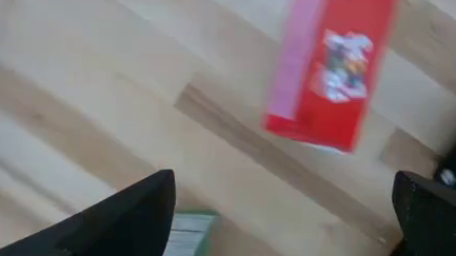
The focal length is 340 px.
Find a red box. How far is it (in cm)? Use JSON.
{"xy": [340, 18], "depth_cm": 14.4}
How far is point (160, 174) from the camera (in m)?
0.101
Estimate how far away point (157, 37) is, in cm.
27.3
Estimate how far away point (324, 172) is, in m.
0.277
